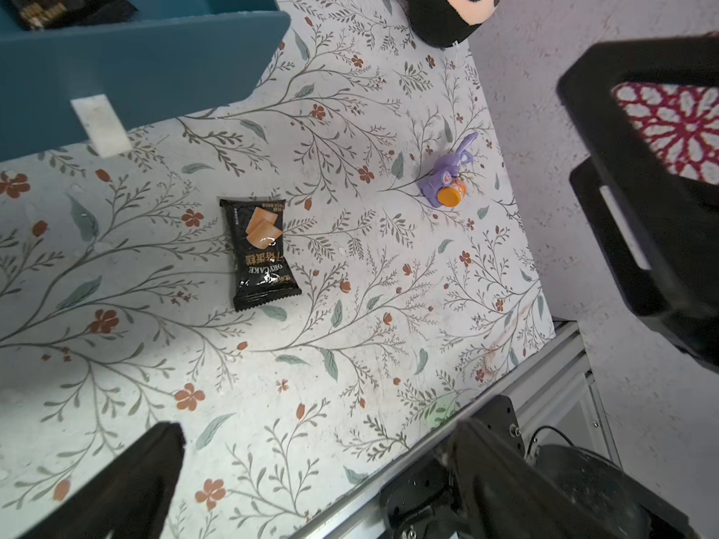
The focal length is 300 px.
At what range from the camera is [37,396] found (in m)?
0.156

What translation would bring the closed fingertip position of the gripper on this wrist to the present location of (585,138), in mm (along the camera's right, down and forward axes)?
(84, -90, 12)

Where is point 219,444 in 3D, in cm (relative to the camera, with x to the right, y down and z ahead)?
(-10.1, 11.8, 20.7)

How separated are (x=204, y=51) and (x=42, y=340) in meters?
0.183

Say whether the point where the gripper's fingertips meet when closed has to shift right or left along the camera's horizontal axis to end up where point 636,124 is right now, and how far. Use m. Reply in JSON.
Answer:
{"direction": "right", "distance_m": 0.094}

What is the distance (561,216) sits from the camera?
498 mm

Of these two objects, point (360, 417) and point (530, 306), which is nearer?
point (360, 417)

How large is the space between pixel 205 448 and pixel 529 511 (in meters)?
0.207

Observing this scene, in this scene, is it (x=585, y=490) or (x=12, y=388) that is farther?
(x=585, y=490)

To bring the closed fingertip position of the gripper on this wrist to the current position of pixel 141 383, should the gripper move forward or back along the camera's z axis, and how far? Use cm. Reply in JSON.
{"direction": "forward", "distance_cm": 9.1}

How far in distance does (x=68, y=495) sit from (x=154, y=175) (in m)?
0.198

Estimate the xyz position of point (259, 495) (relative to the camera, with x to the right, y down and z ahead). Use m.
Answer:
(-0.074, 0.157, 0.217)

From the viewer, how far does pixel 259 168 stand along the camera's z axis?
0.259 m

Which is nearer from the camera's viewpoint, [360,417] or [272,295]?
[272,295]

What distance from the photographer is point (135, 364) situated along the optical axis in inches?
7.30

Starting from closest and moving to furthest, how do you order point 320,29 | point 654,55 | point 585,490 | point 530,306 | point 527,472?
point 527,472, point 654,55, point 585,490, point 320,29, point 530,306

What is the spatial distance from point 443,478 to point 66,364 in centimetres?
32.2

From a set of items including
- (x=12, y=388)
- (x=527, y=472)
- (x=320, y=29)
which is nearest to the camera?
(x=527, y=472)

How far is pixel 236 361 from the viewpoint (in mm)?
223

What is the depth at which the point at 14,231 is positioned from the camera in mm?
161

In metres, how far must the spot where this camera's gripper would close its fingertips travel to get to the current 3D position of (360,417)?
0.198

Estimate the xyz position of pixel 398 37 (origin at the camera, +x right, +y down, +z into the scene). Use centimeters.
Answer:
(4.9, -28.2, 39.7)

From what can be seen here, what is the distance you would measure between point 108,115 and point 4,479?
0.634 feet

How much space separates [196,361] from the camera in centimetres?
20.7

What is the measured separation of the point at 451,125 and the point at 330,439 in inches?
15.53

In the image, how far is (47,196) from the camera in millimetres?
173

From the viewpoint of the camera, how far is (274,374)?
0.239 m
